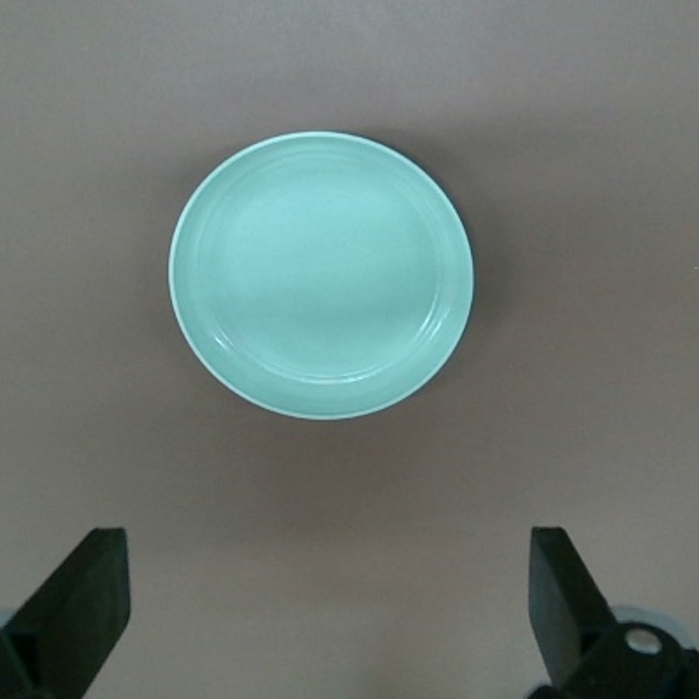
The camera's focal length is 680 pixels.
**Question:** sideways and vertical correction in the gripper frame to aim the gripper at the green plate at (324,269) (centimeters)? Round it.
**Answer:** left by 2 cm and up by 5 cm

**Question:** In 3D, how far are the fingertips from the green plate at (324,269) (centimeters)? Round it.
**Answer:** ~31 cm

